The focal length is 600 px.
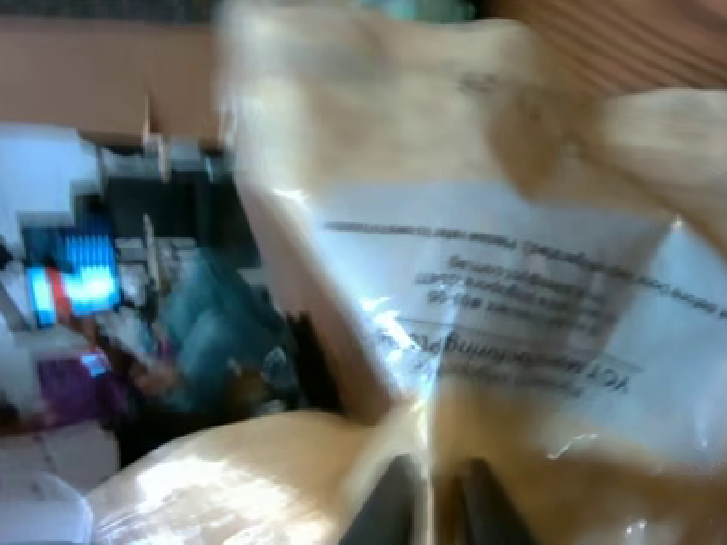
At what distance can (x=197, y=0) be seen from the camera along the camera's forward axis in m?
0.417

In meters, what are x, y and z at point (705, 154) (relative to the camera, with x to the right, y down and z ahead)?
(0.077, -0.027, 0.127)

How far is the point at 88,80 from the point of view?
0.819 metres

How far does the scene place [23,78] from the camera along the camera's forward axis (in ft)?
2.644

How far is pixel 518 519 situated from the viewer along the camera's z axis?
69 mm

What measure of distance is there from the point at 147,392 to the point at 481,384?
38.5 centimetres

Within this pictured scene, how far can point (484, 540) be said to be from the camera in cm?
6.7

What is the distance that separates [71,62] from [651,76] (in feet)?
2.623

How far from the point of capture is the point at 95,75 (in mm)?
816

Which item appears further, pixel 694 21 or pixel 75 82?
pixel 75 82

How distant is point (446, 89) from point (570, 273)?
43 millimetres

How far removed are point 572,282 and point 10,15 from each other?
1.375 feet

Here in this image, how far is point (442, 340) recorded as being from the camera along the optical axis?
94 mm

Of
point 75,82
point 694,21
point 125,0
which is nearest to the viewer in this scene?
point 694,21

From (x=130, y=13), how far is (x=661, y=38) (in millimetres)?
355

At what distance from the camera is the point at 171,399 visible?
1.420ft

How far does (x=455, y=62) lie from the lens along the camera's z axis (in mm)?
117

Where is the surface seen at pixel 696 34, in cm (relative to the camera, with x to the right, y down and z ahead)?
(9.8, -7.1, 16.6)

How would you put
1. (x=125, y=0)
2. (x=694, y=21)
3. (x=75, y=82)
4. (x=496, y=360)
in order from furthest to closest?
(x=75, y=82), (x=125, y=0), (x=694, y=21), (x=496, y=360)

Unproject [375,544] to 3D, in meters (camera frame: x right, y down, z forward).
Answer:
(0.002, 0.031, 0.069)

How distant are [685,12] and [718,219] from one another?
84 mm
